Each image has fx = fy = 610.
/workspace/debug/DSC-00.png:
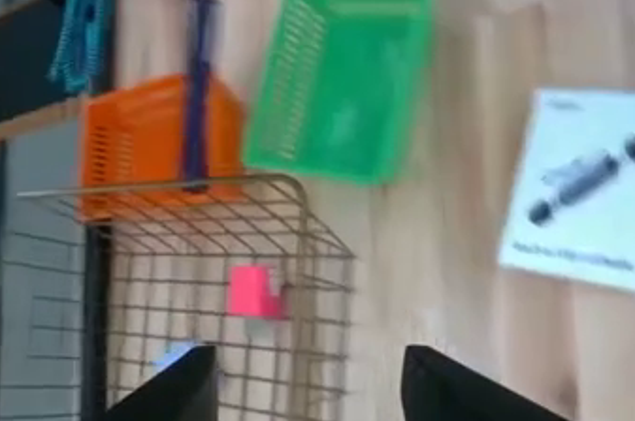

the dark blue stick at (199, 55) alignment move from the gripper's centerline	left: 6 cm, then up: 5 cm
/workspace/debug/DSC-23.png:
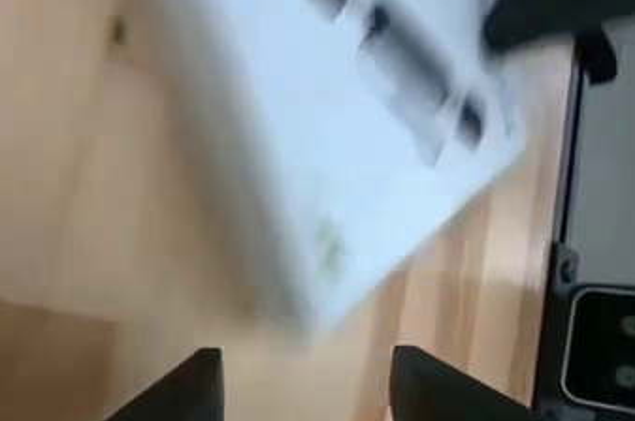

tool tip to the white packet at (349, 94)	7 cm
